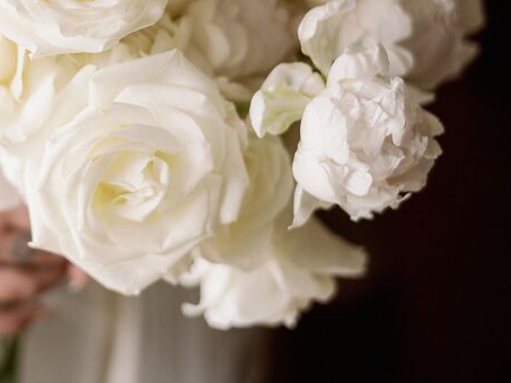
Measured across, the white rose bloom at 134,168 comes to 9.1cm.
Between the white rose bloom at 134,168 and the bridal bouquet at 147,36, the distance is 7.4cm.
